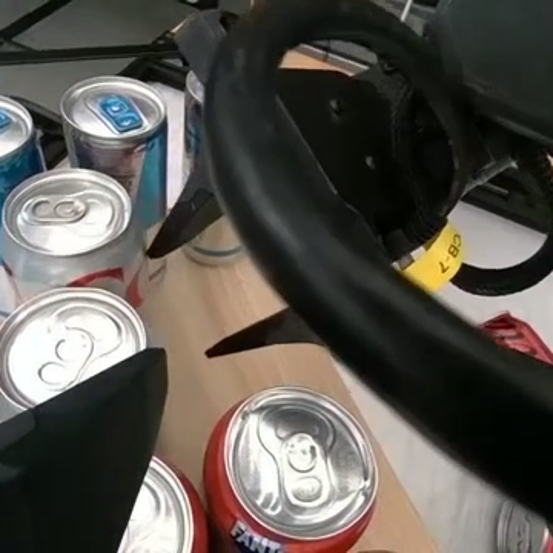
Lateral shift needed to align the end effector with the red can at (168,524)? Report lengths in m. 0.044 to the left
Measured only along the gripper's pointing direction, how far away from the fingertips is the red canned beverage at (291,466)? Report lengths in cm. 4.1
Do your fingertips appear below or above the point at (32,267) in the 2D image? below
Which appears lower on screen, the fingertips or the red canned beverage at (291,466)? the red canned beverage at (291,466)
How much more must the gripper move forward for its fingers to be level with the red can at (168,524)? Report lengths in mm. 21
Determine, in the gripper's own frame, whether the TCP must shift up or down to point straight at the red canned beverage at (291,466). down
